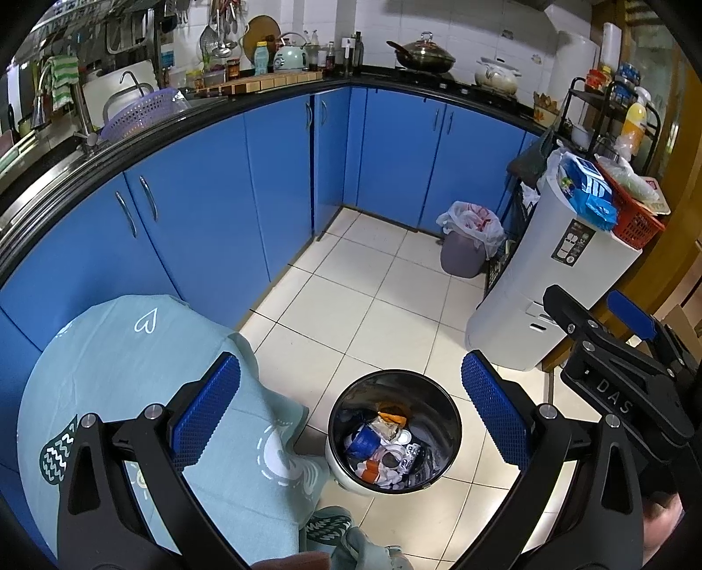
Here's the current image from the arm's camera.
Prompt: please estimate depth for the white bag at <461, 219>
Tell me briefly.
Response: Somewhere near 110.1 centimeters.

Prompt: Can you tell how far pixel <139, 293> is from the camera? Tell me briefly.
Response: It's roughly 49.1 centimeters from the lens.

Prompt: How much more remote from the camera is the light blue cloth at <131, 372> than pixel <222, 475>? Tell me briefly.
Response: 5.9 centimeters, approximately.

